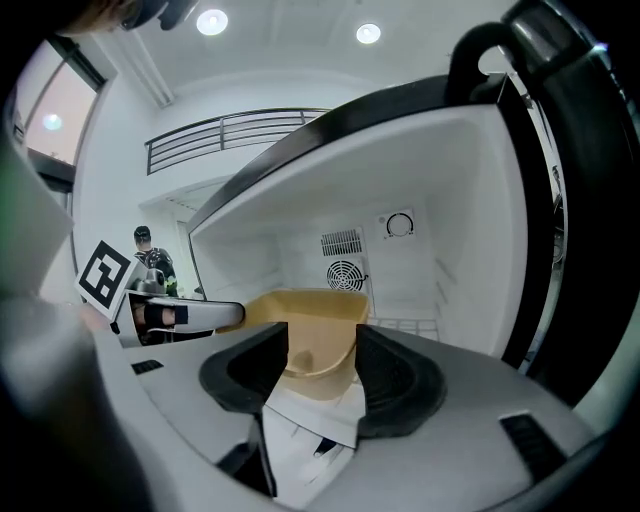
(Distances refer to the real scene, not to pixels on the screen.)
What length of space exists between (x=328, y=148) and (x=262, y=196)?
6.9 cm

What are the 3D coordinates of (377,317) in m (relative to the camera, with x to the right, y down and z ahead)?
(0.121, 0.142, 0.301)

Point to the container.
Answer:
(311, 331)

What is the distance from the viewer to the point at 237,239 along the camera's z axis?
29.7 centimetres

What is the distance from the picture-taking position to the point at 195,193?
2451 millimetres

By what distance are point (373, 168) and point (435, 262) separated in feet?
0.657

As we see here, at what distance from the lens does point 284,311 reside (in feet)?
0.575

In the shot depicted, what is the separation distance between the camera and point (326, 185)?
0.390ft

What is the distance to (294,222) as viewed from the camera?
354 millimetres

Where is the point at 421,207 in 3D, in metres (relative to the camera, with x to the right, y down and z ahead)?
(0.164, -0.073, 0.218)

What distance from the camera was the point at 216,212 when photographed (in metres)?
0.150

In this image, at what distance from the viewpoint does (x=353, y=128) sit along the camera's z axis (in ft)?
0.214

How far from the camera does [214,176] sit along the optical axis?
202.6 centimetres

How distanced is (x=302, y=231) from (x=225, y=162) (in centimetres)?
270.7

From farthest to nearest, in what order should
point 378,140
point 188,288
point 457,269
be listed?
point 188,288
point 457,269
point 378,140

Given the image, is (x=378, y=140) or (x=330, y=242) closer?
(x=378, y=140)

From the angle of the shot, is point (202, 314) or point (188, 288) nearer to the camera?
point (202, 314)

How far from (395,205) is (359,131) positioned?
206mm
